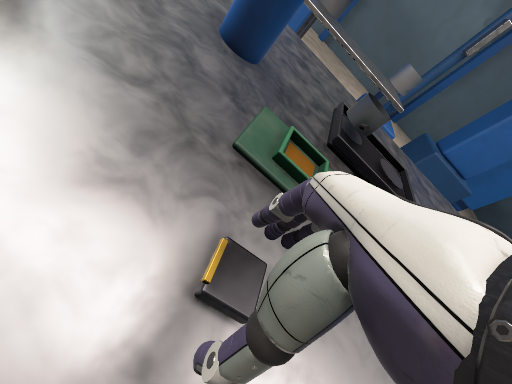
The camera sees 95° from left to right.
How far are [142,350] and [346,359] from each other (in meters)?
0.203

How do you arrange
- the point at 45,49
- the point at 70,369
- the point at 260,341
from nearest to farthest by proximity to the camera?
the point at 260,341 < the point at 70,369 < the point at 45,49

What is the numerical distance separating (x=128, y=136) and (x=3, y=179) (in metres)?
0.091

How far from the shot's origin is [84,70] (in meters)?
0.221

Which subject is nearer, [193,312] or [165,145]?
[193,312]

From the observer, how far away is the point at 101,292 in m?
0.148

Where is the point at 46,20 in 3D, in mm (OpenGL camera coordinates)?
(-199, 163, -223)

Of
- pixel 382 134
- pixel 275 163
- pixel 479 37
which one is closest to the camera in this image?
pixel 275 163

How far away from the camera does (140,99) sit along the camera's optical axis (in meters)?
0.246

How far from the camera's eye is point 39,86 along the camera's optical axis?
0.188m

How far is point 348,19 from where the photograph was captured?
582.6cm

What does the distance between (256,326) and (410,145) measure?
5.854 metres

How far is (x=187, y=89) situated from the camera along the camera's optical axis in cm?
30.2

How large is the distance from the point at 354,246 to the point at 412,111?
8155 mm

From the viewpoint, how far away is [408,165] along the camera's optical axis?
0.897 metres

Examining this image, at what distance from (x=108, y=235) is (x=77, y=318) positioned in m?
0.052

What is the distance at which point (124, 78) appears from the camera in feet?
0.808

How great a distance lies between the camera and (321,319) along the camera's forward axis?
0.256ft

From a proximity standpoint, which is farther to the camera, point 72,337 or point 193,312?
point 193,312

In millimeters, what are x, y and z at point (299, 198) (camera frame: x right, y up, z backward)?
(26, -4, -142)

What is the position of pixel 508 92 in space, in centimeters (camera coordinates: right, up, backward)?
(613.0, 241.5, -570.9)

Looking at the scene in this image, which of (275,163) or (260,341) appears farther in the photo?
(275,163)

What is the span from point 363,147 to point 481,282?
61.2 cm
